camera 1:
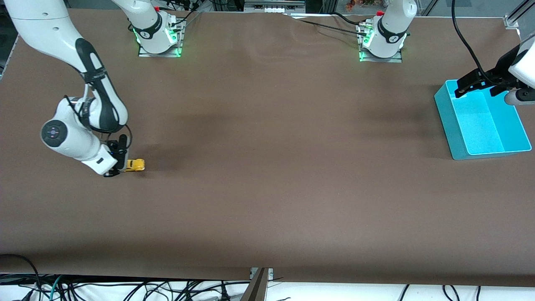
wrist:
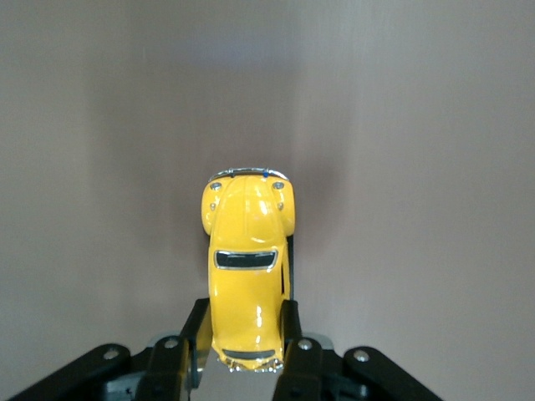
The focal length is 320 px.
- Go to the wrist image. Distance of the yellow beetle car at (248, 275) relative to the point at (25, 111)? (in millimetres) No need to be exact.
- 144 mm
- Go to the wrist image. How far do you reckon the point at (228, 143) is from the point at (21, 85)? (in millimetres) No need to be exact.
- 111 mm
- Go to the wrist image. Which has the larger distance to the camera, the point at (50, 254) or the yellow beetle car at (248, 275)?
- The point at (50, 254)
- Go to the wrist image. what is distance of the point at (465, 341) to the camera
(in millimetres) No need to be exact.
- 181 mm
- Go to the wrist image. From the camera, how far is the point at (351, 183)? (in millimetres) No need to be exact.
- 169 mm
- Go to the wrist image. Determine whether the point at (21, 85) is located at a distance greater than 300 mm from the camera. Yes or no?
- No
